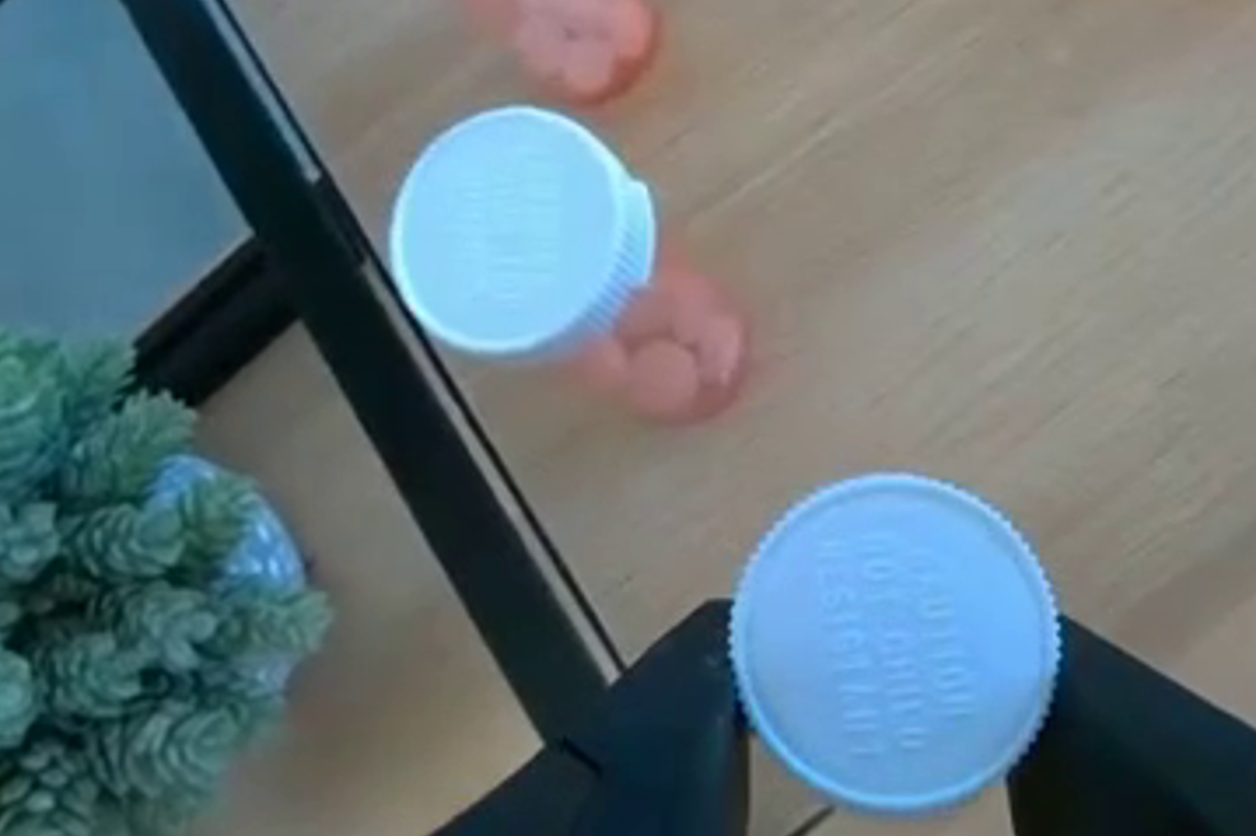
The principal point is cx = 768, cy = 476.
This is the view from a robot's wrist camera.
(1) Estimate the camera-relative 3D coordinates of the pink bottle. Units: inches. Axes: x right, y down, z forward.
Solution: (0.4, 0.5, 3.5)
